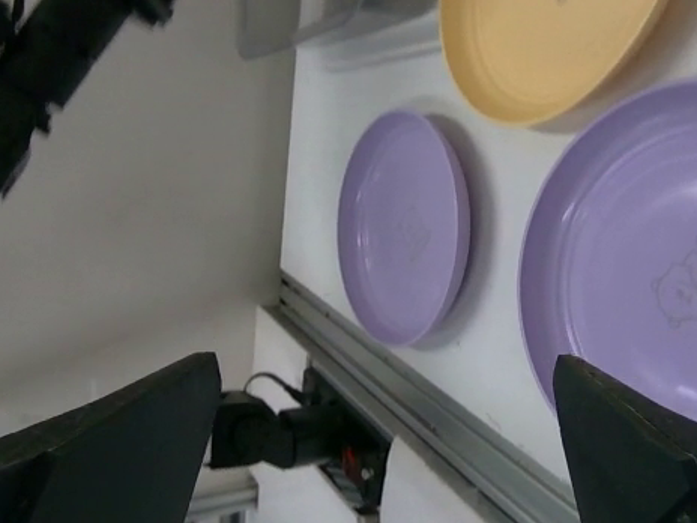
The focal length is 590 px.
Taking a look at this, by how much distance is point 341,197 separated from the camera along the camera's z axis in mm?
576

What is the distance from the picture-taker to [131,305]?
2.636 feet

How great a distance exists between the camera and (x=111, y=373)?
0.815 m

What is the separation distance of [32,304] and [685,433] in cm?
80.0

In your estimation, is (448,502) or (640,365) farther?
(448,502)

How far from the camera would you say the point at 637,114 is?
0.288 metres

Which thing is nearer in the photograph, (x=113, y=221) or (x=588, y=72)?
(x=588, y=72)

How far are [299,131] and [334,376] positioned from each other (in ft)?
1.010

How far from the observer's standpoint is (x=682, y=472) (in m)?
0.073

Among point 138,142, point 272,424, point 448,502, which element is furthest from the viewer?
point 138,142

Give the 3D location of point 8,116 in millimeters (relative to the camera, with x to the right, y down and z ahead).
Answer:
(-255, -109, 474)

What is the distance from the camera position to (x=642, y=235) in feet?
0.982

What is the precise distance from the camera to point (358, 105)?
1.979 feet

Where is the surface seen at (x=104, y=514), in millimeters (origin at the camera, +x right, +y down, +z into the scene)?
(-39, 41, 96)

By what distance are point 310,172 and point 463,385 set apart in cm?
36.5

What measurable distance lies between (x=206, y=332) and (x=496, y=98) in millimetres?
588

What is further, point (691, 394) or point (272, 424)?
point (272, 424)

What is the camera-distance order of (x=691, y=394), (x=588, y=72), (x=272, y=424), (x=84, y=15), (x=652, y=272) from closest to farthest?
1. (x=691, y=394)
2. (x=652, y=272)
3. (x=588, y=72)
4. (x=84, y=15)
5. (x=272, y=424)

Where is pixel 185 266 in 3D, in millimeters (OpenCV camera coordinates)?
(-218, 8, 819)

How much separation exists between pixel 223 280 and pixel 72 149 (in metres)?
0.245

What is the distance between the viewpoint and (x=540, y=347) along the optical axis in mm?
345

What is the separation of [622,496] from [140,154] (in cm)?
75.4

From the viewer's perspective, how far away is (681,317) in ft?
0.913
